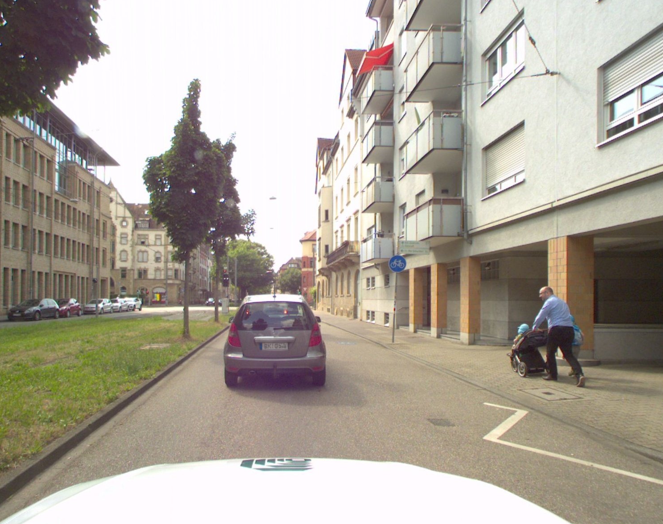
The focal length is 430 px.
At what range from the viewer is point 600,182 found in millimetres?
9341

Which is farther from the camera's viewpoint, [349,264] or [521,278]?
[349,264]

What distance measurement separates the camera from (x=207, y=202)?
1469 centimetres

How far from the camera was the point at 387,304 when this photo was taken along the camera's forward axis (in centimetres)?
2370

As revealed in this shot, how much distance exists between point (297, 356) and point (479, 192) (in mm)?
9324

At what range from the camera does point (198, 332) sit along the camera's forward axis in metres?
17.2

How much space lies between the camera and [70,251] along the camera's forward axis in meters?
39.6

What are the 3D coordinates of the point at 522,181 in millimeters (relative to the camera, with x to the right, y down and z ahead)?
(4685, -1962, 11901)

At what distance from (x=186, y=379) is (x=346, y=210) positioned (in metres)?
29.4

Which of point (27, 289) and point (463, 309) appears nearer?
point (463, 309)

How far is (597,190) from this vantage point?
9282 mm

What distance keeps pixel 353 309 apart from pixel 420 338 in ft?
53.0

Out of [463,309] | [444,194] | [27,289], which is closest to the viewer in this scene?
[463,309]

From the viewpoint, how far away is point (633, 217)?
8.58 meters

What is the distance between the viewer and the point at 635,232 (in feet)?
34.4

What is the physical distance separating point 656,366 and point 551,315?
3047 millimetres

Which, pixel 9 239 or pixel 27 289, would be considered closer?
pixel 9 239

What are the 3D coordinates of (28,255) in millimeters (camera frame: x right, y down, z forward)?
(-24741, -593, 32073)

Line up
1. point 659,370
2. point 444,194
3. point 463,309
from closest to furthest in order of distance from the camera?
point 659,370 < point 463,309 < point 444,194

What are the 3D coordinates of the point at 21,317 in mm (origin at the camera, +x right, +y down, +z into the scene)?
(-19701, 3405, 24663)

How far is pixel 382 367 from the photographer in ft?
31.9

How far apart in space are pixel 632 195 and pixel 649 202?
0.41 meters

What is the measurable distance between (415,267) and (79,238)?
37496mm
